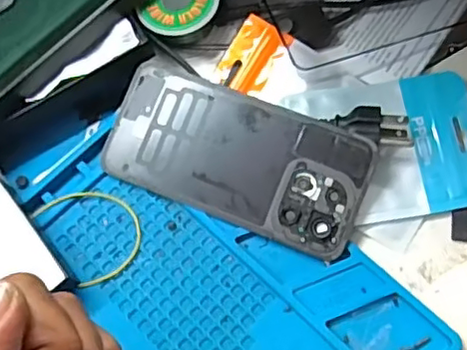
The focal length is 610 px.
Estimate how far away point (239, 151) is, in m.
0.363
